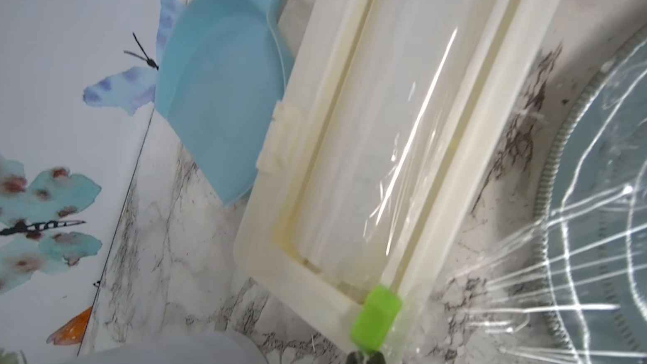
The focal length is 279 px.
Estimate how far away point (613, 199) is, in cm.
13.2
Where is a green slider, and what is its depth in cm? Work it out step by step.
Location: (376, 318)
Edges: (360, 312), (391, 328)
Apparent size = √((391 - 360)² + (328 - 312)²) = 35 px
Real size ≈ 1.1 cm
Distance = focal length × real size / apparent size = 279 × 1.1 / 35 = 8.8 cm
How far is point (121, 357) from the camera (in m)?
0.161
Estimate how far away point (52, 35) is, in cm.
23.8
